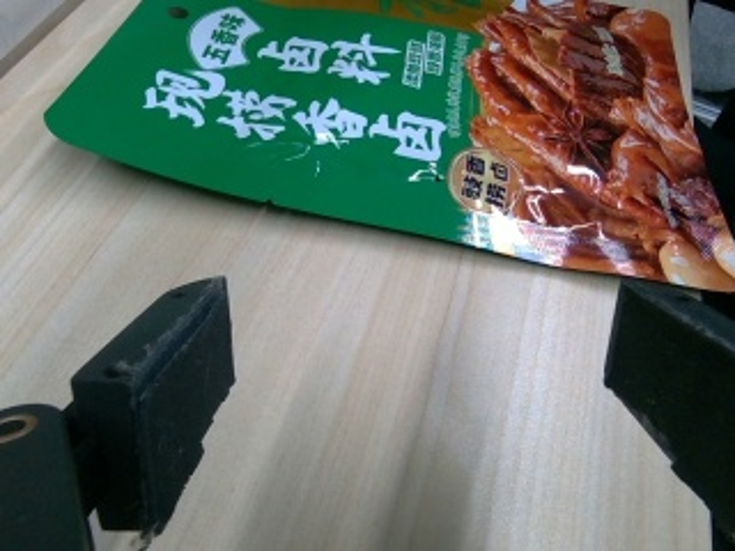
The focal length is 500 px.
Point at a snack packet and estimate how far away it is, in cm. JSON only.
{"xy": [472, 122], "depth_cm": 17.5}
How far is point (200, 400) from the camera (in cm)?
7.8
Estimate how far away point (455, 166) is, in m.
0.166
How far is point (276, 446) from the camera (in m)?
0.127
